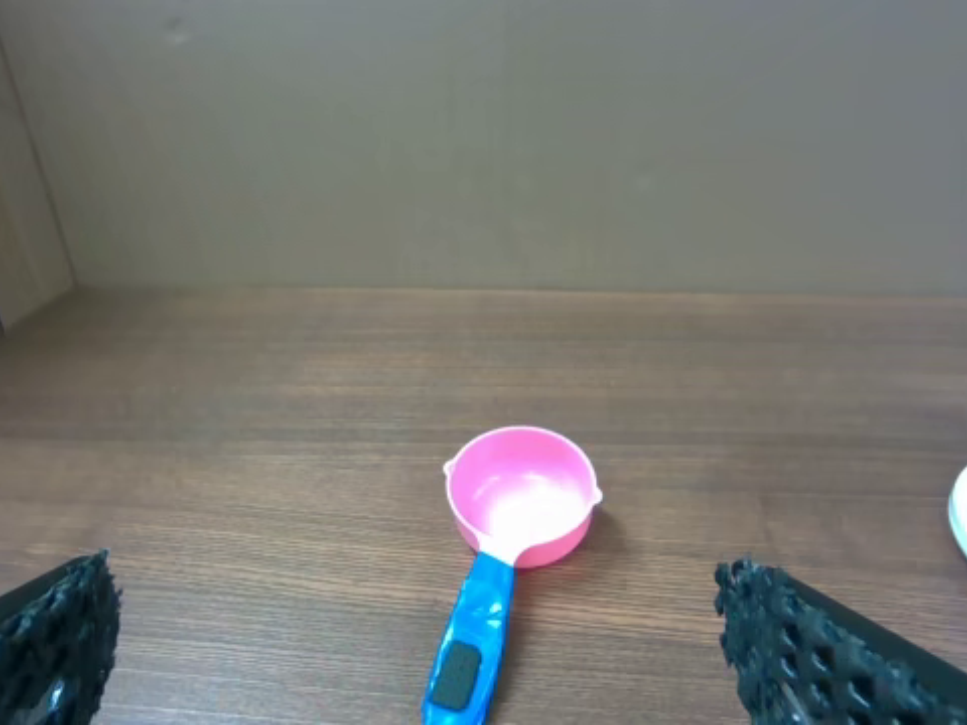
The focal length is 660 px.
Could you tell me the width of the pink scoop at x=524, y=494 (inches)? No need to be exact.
~3 inches
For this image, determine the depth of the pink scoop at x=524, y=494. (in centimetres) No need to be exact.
~35 centimetres
